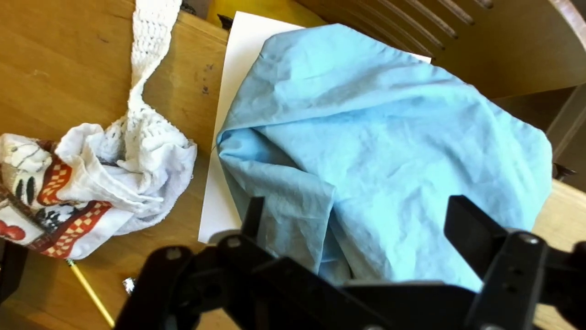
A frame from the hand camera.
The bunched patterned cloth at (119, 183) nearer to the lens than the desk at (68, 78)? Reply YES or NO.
YES
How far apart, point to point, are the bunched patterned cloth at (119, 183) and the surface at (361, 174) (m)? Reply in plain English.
The straight-line distance between the bunched patterned cloth at (119, 183) and the surface at (361, 174) is 0.242 meters.
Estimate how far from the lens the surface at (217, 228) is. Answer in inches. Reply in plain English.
From the lens, the surface at (217, 228) is about 16.6 inches away.
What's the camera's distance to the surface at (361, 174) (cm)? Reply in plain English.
The camera sees the surface at (361, 174) at a depth of 30.5 centimeters.
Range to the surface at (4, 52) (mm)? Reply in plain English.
The z-distance from the camera to the surface at (4, 52) is 403 millimeters.
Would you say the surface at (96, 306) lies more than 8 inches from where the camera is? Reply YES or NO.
YES
